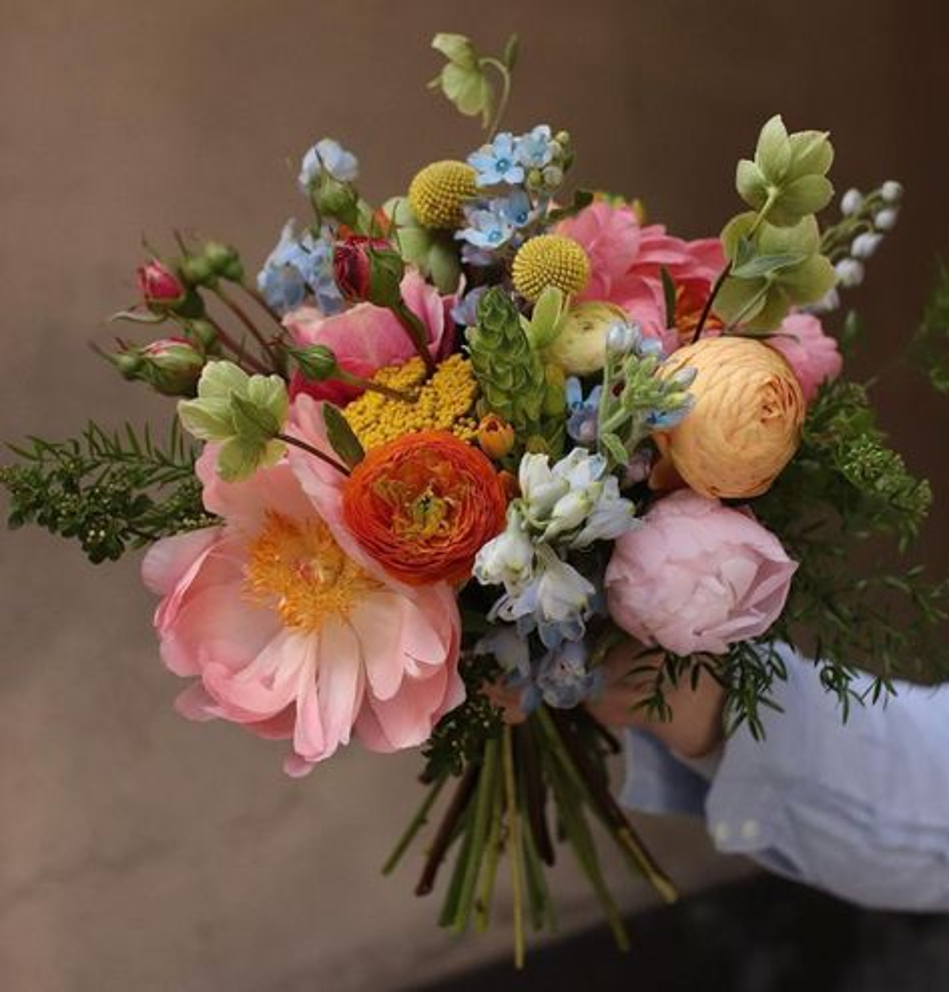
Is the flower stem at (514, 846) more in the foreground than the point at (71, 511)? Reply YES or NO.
NO.

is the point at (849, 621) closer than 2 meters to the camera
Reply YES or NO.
YES.

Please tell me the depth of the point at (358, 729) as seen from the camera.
70.2 centimeters.

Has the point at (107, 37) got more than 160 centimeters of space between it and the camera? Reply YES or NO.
NO.

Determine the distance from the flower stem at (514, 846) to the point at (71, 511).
29.2 centimeters.

